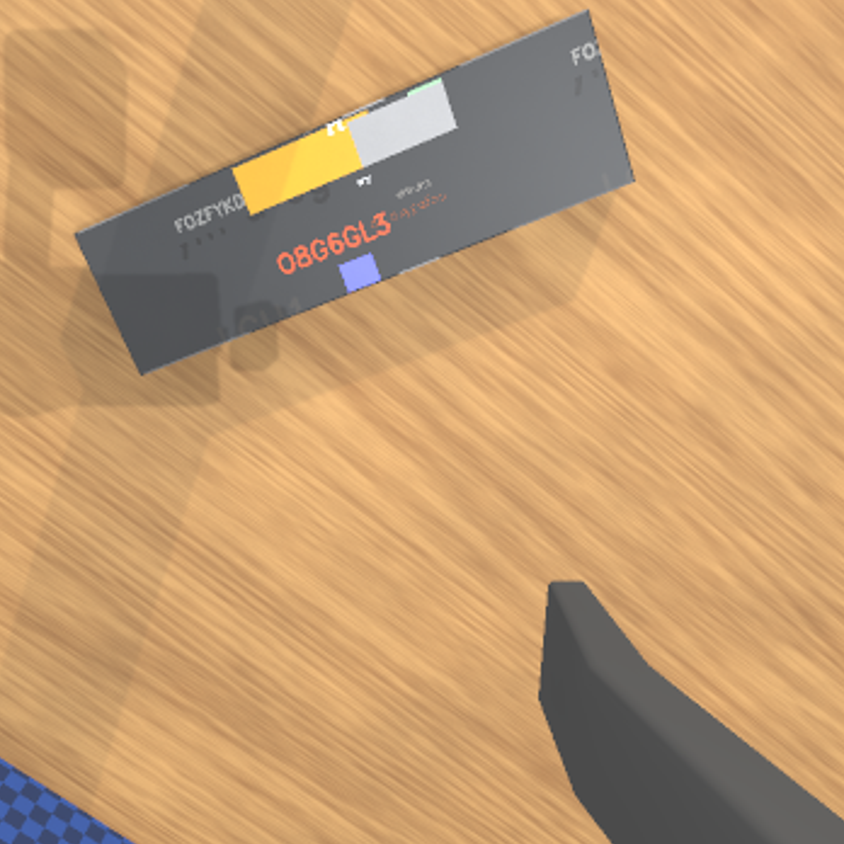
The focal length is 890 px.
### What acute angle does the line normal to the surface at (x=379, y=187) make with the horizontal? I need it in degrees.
90

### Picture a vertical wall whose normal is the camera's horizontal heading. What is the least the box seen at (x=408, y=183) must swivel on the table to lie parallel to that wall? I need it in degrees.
20

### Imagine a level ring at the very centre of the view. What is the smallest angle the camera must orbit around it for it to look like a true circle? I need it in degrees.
15

